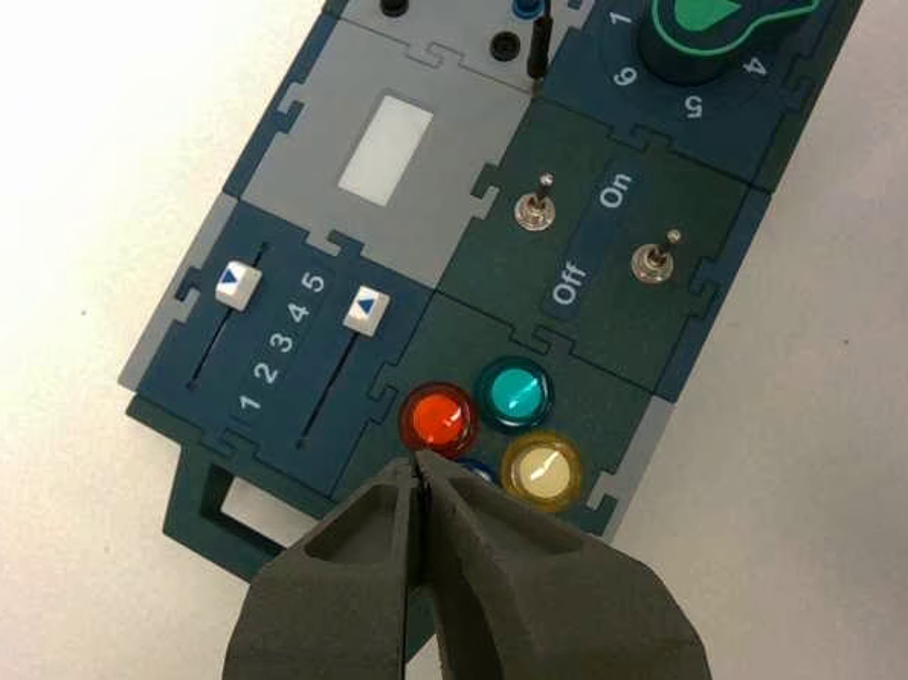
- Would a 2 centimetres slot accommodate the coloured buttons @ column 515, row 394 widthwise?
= No
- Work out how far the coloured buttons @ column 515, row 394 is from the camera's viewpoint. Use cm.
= 26.7
